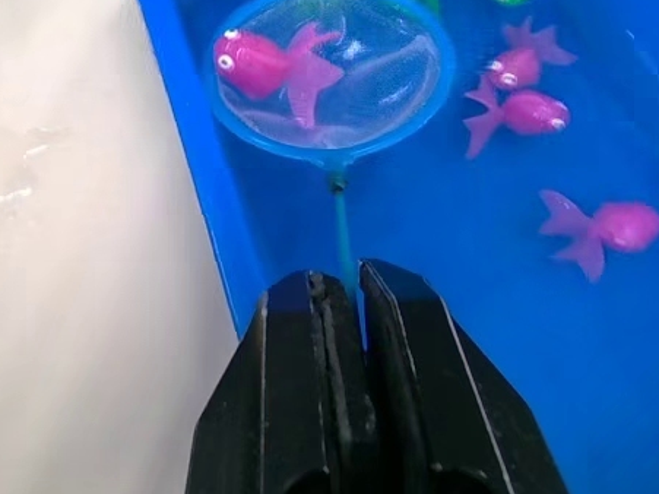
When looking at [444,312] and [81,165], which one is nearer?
[444,312]

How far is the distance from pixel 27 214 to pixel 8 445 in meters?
0.09

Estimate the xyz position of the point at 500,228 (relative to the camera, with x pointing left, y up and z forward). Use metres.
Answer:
(-0.057, 0.006, 0.193)

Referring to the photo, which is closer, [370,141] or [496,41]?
[370,141]

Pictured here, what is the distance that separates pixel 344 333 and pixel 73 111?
0.23 meters

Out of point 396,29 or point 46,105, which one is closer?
point 396,29

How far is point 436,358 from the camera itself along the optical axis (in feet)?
0.22

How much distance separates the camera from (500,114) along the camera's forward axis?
0.21 metres

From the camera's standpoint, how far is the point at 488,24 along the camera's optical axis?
0.774 ft

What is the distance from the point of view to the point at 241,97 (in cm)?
17.3

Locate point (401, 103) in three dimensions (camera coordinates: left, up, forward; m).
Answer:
(-0.021, 0.043, 0.170)

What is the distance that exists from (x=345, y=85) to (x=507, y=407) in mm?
131

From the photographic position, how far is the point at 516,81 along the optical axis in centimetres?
21.8

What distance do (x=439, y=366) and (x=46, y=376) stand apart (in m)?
0.19

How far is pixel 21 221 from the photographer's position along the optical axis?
9.24 inches

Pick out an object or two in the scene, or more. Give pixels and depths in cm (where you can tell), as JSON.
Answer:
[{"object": "net", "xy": [330, 70]}, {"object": "pink fish", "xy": [271, 62], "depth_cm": 17.3}]

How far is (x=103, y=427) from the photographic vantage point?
0.648ft

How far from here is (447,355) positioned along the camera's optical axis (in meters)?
0.07
